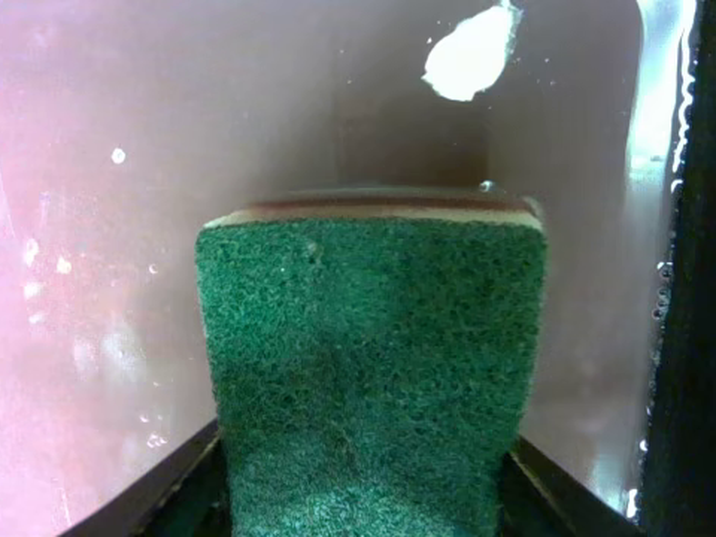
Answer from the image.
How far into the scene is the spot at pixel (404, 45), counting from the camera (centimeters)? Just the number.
9.3
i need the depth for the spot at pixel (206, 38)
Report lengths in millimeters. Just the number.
97
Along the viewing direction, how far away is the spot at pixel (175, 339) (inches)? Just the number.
4.4
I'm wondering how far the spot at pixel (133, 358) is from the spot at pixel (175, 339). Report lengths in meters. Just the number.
0.012
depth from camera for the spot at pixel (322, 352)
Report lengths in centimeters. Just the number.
7.8
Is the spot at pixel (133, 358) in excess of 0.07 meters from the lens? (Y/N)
Y
